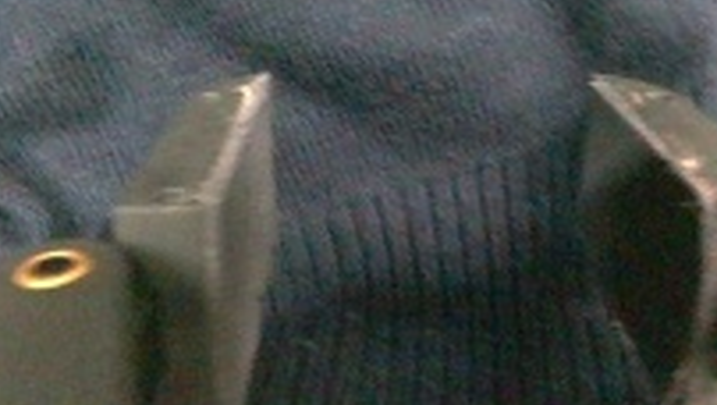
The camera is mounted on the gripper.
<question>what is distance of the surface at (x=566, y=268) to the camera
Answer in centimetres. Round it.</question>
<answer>About 12 cm.</answer>
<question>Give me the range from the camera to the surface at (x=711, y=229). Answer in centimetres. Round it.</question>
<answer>Depth: 8 cm.</answer>
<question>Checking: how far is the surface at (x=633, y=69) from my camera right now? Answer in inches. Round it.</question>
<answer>I'd estimate 5 in.</answer>
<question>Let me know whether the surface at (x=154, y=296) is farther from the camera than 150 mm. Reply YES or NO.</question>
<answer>NO</answer>
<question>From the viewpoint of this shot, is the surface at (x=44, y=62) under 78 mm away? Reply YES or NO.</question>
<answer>NO</answer>
